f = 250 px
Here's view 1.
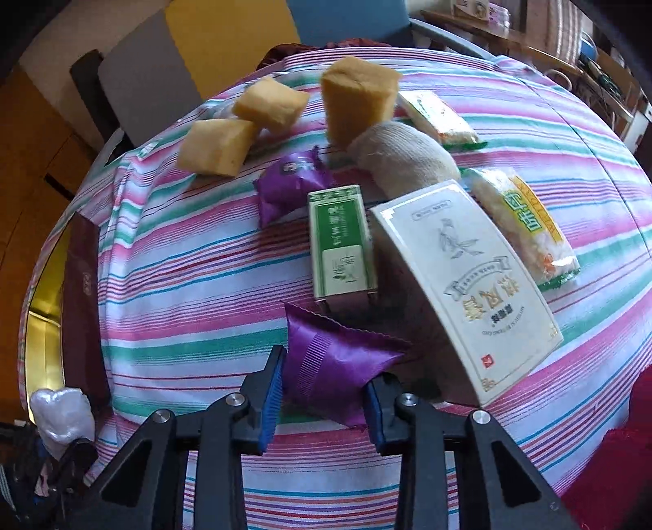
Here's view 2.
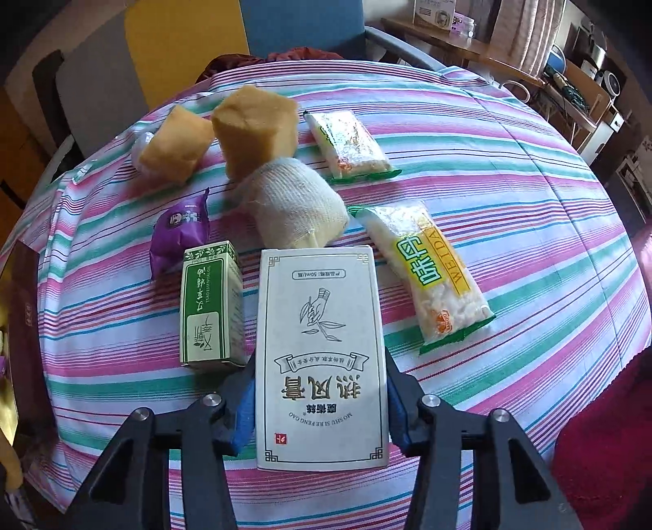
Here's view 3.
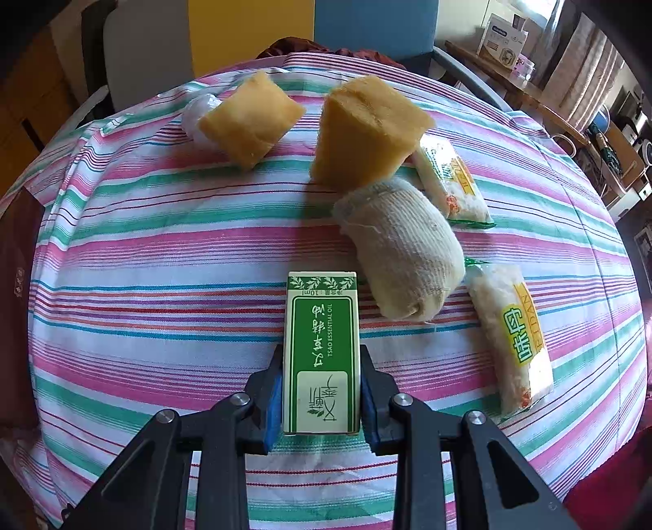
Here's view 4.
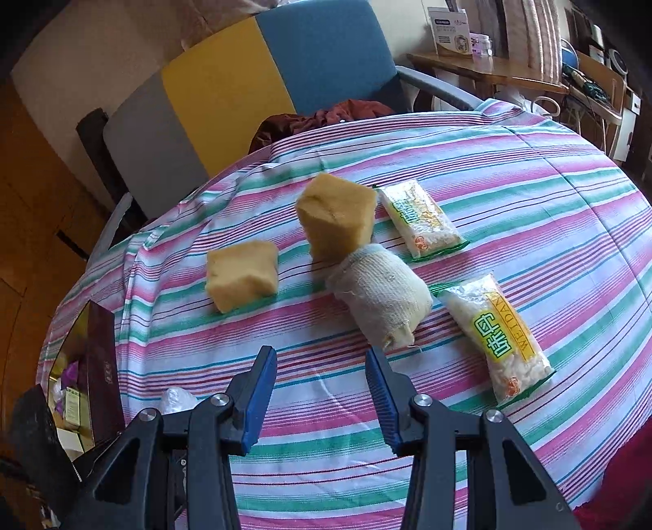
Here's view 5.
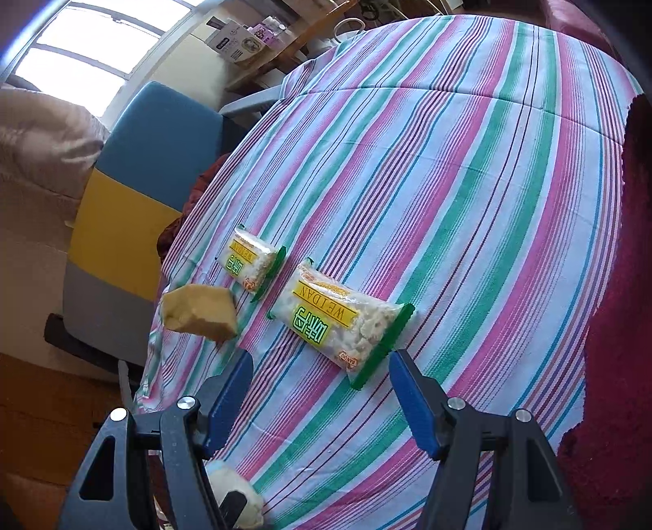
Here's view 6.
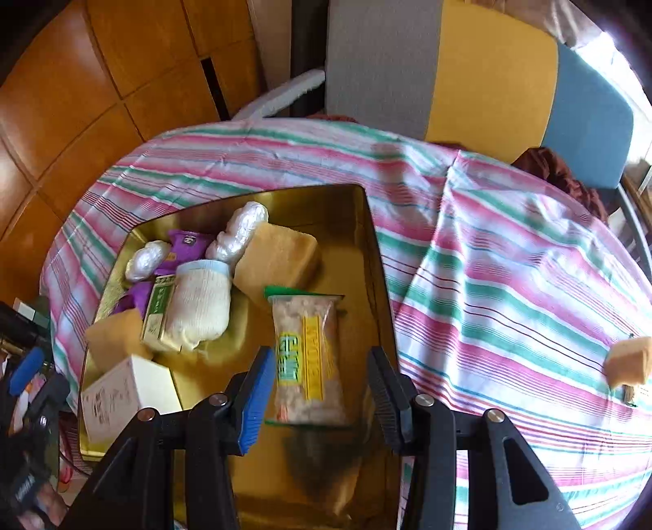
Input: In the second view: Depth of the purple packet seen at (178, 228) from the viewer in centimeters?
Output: 14.4 centimetres.
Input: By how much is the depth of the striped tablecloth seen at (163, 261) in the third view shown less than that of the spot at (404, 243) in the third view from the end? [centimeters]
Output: 8.4 centimetres.
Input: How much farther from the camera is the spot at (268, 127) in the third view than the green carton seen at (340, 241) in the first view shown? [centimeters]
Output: 2.9 centimetres.
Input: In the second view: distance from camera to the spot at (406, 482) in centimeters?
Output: 10.7 centimetres.
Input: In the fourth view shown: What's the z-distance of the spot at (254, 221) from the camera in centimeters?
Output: 30.2 centimetres.
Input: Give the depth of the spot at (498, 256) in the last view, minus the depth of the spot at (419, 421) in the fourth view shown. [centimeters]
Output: 15.0 centimetres.
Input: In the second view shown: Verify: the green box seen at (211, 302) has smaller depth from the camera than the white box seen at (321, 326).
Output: No.
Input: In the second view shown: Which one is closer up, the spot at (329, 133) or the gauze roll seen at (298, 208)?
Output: The gauze roll seen at (298, 208).
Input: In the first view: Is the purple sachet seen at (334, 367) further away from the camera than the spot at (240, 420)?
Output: Yes.
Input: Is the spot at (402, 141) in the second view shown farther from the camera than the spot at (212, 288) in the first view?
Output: Yes.
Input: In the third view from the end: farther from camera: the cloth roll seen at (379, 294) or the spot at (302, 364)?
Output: The spot at (302, 364).
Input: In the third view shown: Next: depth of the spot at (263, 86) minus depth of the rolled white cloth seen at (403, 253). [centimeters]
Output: 3.4 centimetres.
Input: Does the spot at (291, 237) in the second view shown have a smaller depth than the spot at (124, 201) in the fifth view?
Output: Yes.
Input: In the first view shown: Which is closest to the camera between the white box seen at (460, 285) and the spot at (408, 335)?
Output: The white box seen at (460, 285).
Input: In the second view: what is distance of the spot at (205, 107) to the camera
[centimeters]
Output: 23.6 centimetres.
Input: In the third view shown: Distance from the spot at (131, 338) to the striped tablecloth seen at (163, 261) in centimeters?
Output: 5.4 centimetres.
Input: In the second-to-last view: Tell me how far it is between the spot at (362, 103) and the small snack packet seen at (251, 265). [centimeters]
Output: 23.0 centimetres.
